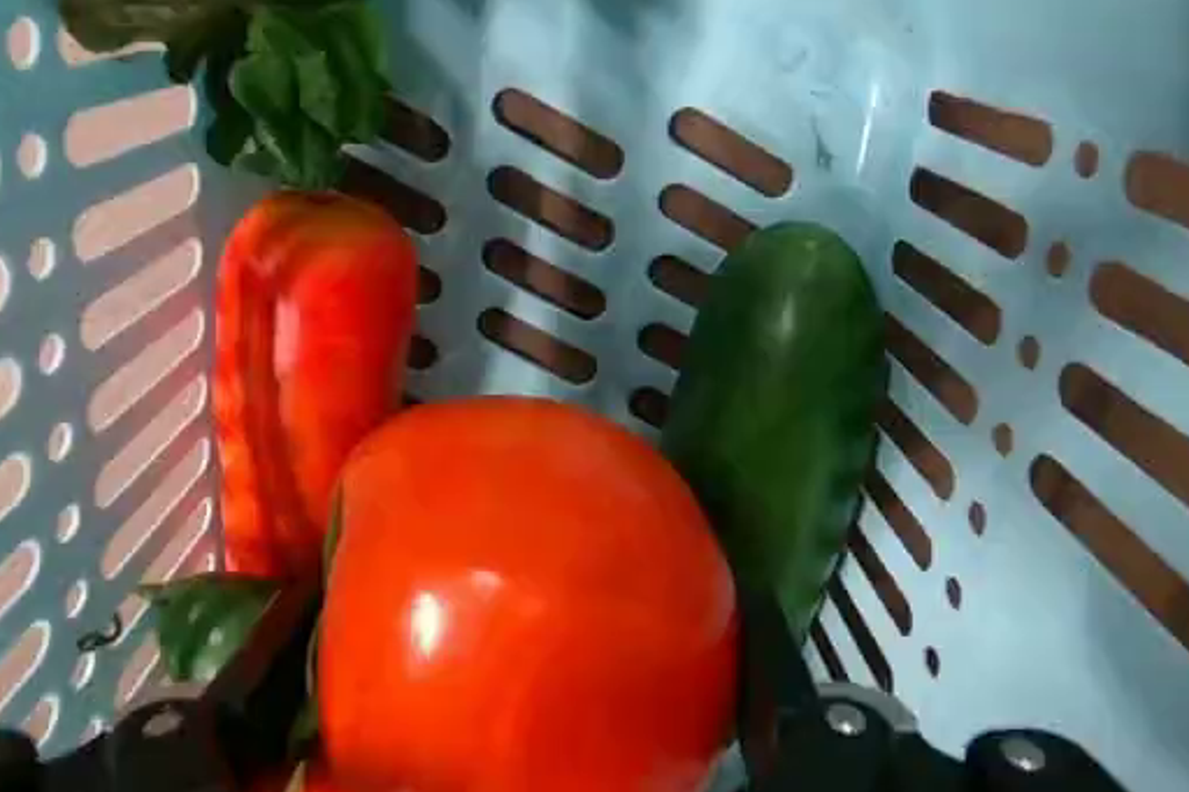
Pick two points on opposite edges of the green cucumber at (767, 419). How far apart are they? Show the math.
Physical span ≈ 4.7 cm
Edges: (672, 390), (872, 452)
Span in pixels = sqrt((872 - 672)^2 + (452 - 390)^2) = 209 px
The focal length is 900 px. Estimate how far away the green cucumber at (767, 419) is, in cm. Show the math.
Distance = focal length * physical span / span in pixels = 900 * 4.7 / 209 = 20.2 cm
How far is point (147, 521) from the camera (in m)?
0.19
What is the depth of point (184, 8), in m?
0.16
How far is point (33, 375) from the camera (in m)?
0.14
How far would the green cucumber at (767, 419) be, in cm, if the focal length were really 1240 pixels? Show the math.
Distance = focal length * physical span / span in pixels = 1240 * 4.7 / 209 = 27.9 cm
